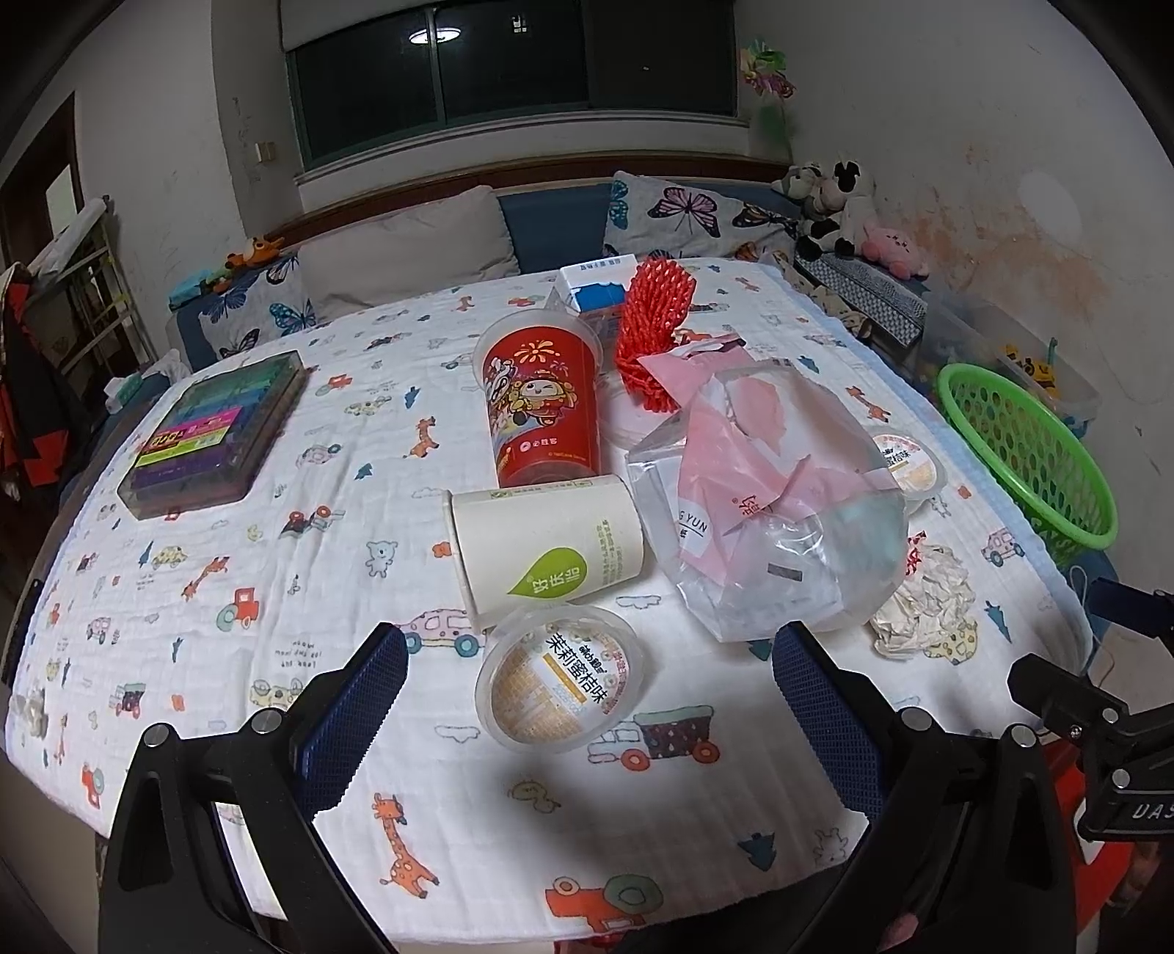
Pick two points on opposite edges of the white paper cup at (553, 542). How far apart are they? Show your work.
True size ~ 8.3 cm
Opposite edges: (455, 563), (639, 524)
Size in the image = sqrt((639 - 455)**2 + (563 - 524)**2) = 188 px
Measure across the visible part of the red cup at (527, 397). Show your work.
True size ~ 6.5 cm
Opposite edges: (486, 402), (594, 389)
Size in the image = sqrt((594 - 486)**2 + (402 - 389)**2) = 109 px
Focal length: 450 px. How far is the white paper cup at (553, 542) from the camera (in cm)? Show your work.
Distance = focal length * true size / size in the image = 450 * 8.3 / 188 = 19.9 cm
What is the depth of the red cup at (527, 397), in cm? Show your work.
Distance = focal length * true size / size in the image = 450 * 6.5 / 109 = 26.8 cm
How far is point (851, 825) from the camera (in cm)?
13.2
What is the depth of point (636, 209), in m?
1.074
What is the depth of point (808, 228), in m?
1.142
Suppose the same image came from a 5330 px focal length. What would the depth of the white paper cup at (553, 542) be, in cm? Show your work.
Distance = focal length * true size / size in the image = 5330 * 8.3 / 188 = 235.3 cm
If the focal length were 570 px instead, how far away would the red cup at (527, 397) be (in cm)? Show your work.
Distance = focal length * true size / size in the image = 570 * 6.5 / 109 = 34.0 cm
